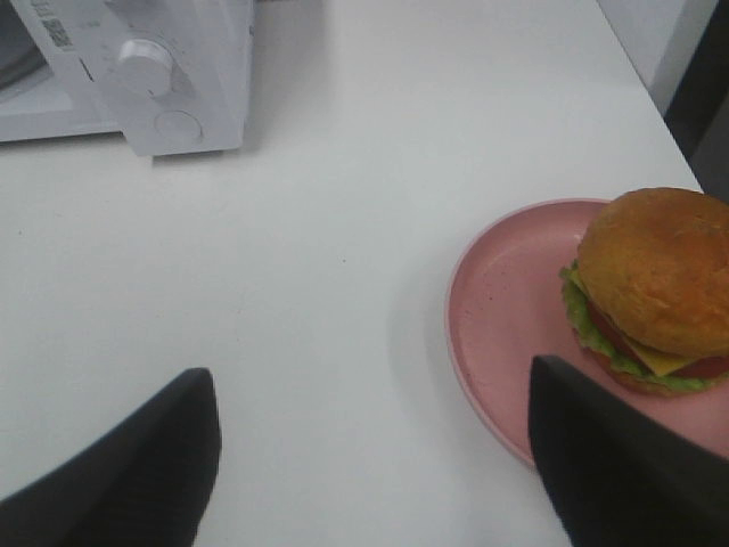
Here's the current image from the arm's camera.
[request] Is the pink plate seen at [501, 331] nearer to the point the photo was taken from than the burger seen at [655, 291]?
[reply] No.
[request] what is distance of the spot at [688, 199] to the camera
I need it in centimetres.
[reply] That's 31.8 centimetres.
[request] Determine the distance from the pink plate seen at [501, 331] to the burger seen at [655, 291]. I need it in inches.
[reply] The distance is about 4.2 inches.
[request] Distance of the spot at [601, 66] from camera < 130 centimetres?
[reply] Yes.
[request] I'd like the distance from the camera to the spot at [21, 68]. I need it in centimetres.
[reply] The camera is 50.4 centimetres from the spot at [21, 68].
